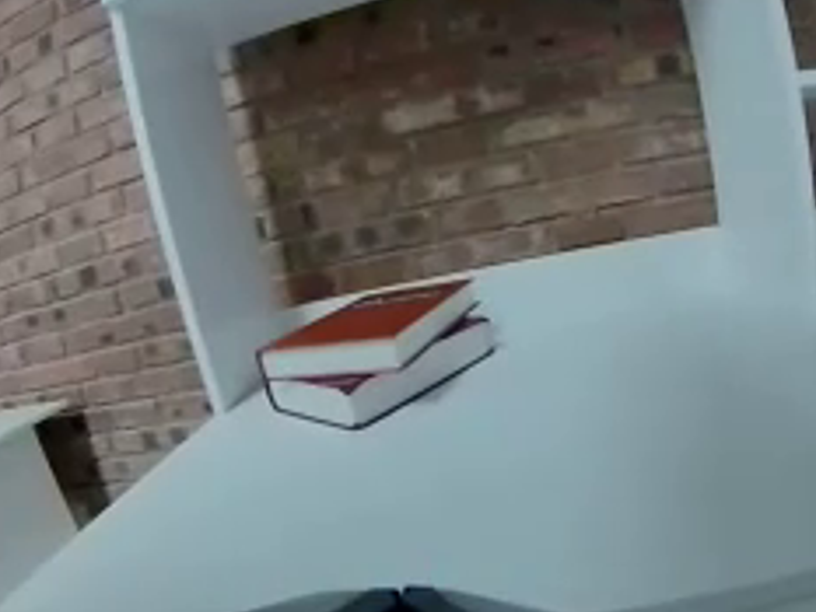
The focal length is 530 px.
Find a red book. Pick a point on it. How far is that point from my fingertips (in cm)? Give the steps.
Where the fingertips would meet: pixel (372, 576), depth ≈ 10.7 cm
Red book: pixel (320, 396), depth ≈ 50.8 cm
Forward = object depth - fingertip depth = 50.8 - 10.7 = 40.1 cm
Right of the fingertips ≈ -7.5 cm
Down from the fingertips ≈ 1.5 cm
Distance = sqrt(forward^2 + right^2 + down^2) = sqrt(40.1^2 + (-7.5)^2 + 1.5^2) = 40.8 cm
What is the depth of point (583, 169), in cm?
78.1
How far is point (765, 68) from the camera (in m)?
0.476
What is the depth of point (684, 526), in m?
0.256
